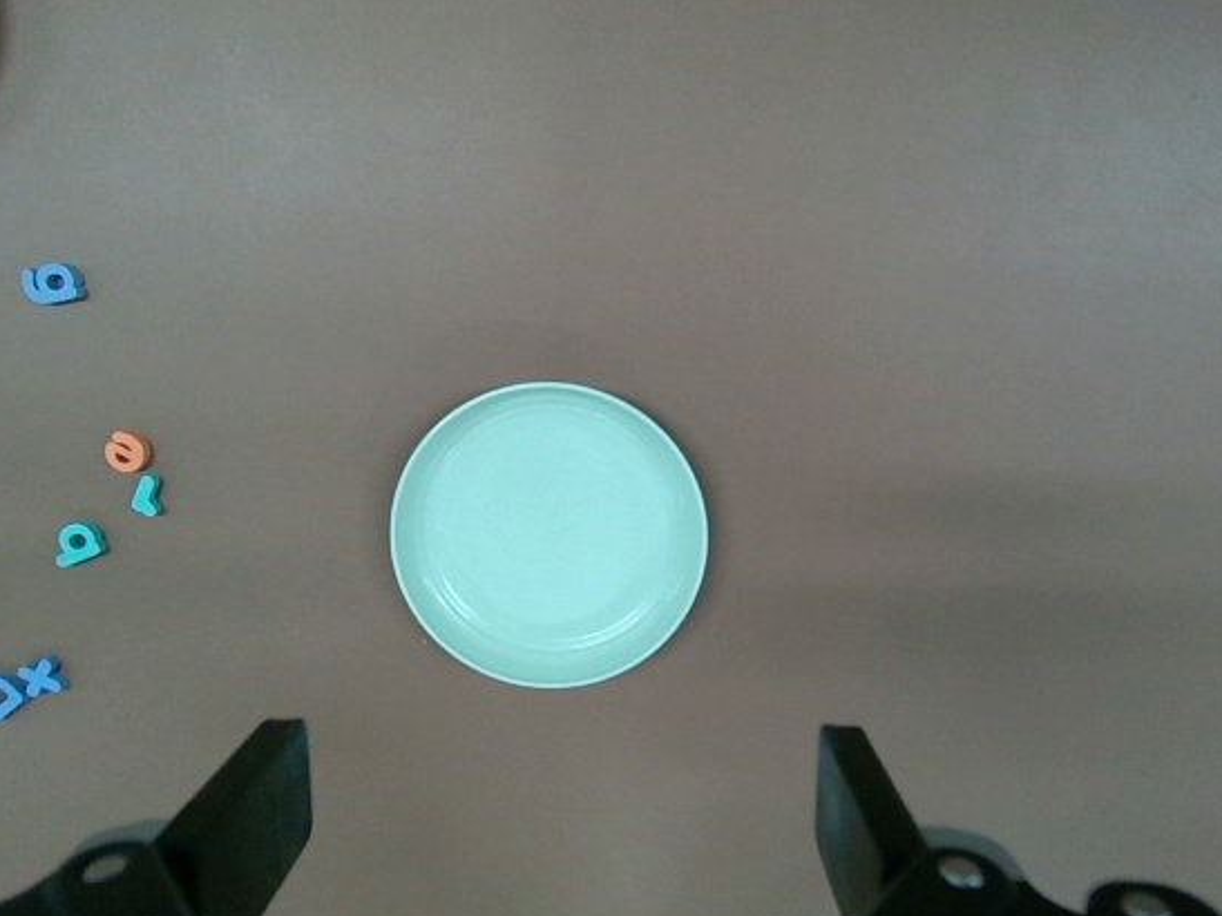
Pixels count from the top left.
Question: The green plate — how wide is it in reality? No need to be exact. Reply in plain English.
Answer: The green plate is roughly 8 inches across.

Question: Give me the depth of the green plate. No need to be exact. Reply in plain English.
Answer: From the lens, the green plate is about 22 inches away.

